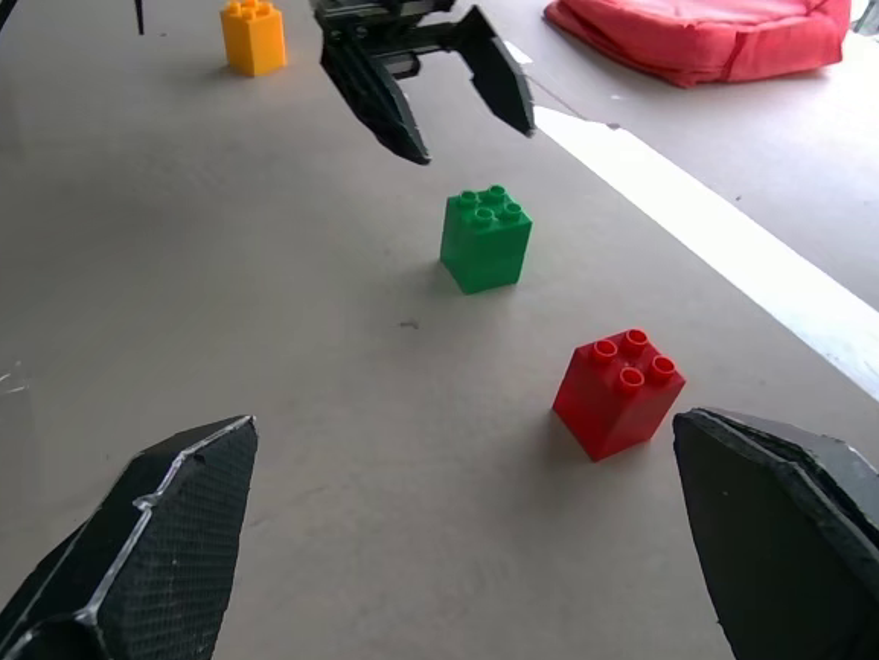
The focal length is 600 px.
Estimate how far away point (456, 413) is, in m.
0.24
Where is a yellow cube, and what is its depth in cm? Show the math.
Pixel: (255, 37)
Edge pixels: (224, 40), (283, 34)
Apparent size = sqrt((283 - 224)**2 + (40 - 34)**2) = 59 px
Actual size ~ 4.2 cm
Distance = focal length * actual size / apparent size = 600 * 4.2 / 59 = 42.7 cm
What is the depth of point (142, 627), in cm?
6.2
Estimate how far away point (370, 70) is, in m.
0.28
